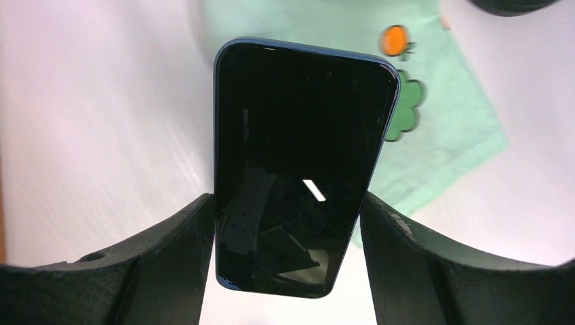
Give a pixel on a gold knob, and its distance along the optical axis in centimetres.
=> can't see any gold knob
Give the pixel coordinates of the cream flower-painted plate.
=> no cream flower-painted plate in this image
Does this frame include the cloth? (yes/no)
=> yes
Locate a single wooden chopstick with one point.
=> not visible
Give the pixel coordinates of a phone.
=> (298, 156)
